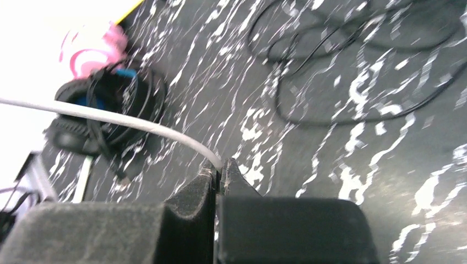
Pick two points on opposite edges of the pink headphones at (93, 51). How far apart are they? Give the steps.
Actual size ≈ 8.4 cm
Opposite edges: (81, 27), (102, 67)
Apparent size = sqrt((102 - 81)^2 + (67 - 27)^2) = 45 px
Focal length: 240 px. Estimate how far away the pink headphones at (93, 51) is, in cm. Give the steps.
Depth = focal length * actual size / apparent size = 240 * 8.4 / 45 = 44.8 cm
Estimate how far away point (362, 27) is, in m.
0.263
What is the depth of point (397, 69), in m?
0.232
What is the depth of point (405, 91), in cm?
22.2
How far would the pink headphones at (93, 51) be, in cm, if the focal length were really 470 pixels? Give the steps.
Depth = focal length * actual size / apparent size = 470 * 8.4 / 45 = 87.7 cm
